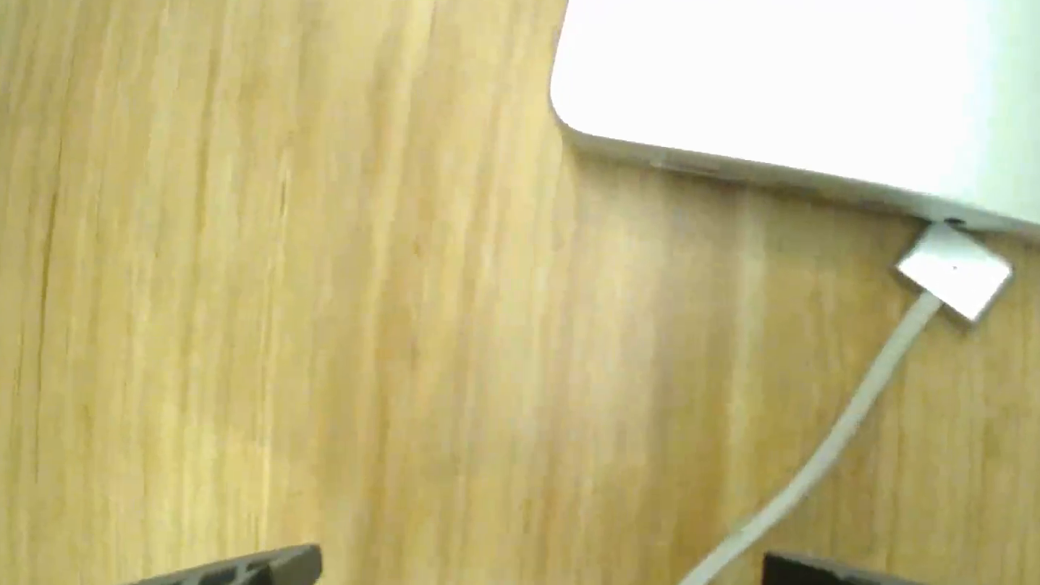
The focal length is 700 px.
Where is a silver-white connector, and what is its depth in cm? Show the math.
Pixel: (947, 261)
Opposite edges: (917, 241), (995, 297)
Size in pixels = √((995 - 917)² + (297 - 241)²) = 96 px
Physical size ≈ 1.7 cm
Distance from the camera = focal length × physical size / size in pixels = 700 × 1.7 / 96 = 12.4 cm
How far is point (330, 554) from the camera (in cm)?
14.3
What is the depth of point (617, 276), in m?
0.134
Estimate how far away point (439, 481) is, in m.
0.139
